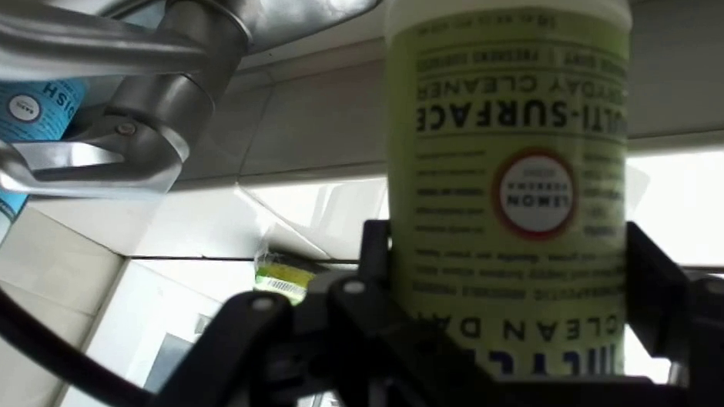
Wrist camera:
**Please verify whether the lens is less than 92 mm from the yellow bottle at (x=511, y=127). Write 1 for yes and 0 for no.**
0

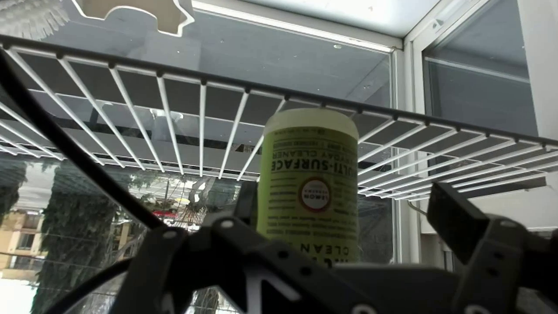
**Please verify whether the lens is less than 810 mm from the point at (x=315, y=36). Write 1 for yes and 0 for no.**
1

